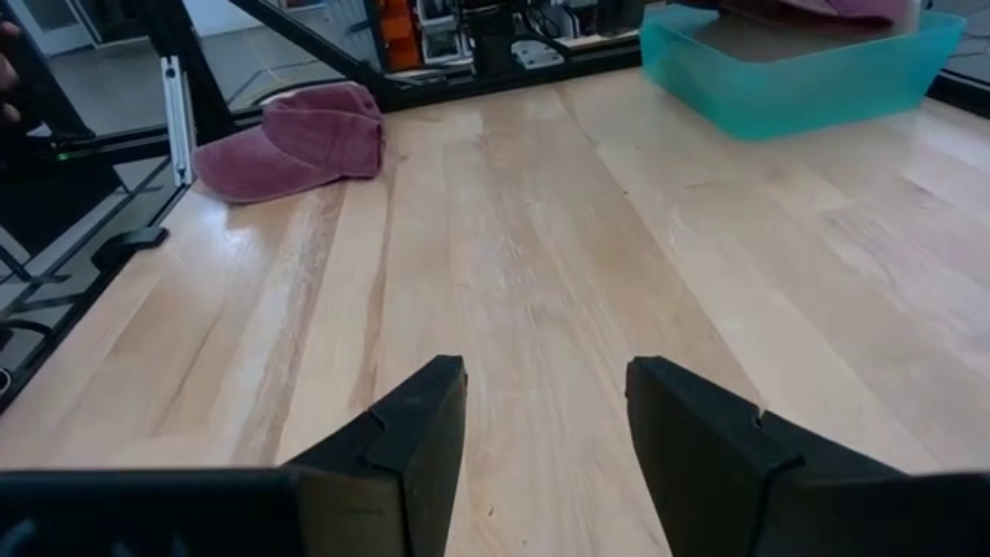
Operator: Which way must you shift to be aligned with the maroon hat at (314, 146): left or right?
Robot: Left
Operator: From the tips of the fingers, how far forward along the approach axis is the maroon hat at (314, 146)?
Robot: 40 centimetres
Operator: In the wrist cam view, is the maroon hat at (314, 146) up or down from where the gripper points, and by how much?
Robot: Up by 1 centimetre
